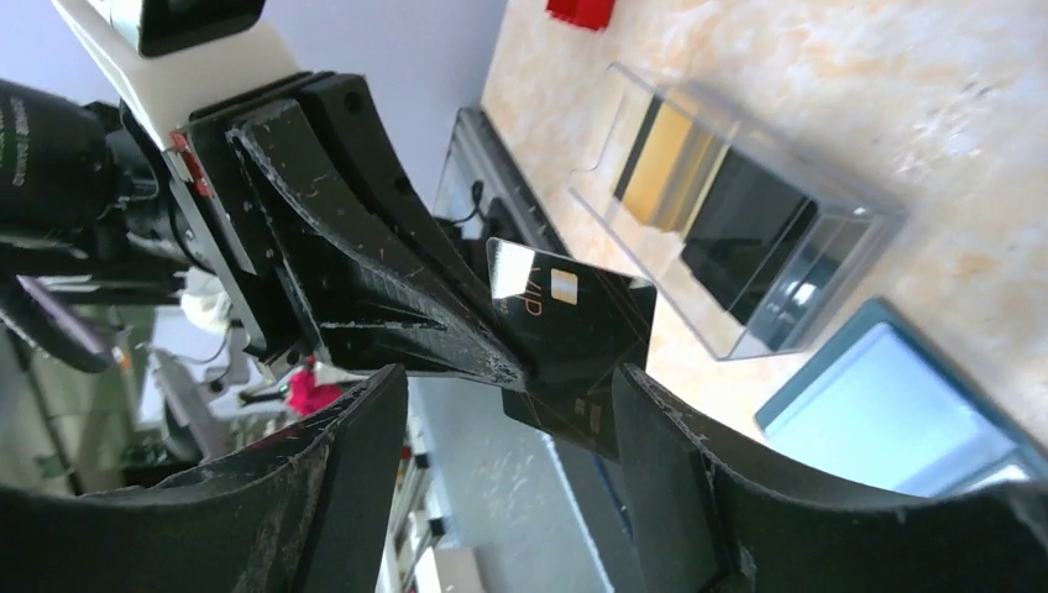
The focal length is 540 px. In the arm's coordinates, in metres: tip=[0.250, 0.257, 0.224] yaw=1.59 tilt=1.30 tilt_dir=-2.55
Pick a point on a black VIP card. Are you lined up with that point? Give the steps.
Black VIP card: pixel (572, 308)
Going straight down, the gripper lands at: (904, 363)
Offset right in the image ≈ -0.007 m
Offset up in the image ≈ 0.020 m
Image right, in the arm's axes = (cos(yaw), sin(yaw)) = (cos(1.59), sin(1.59)) = (-0.019, 1.000)
Image up, in the arm's axes = (-sin(yaw), cos(yaw)) = (-1.000, -0.019)
Move = offset right · image right + offset up · image up = -0.007 · (-0.019, 1.000) + 0.020 · (-1.000, -0.019) = (-0.020, -0.007) m
Goal = tip + move = (0.250, 0.257) + (-0.020, -0.007) = (0.230, 0.250) m
Length of the move = √((-0.020)² + (-0.007)²) = 0.021 m
Lined up (within 0.02 m)? 0.021 ≥ 0.02, so no
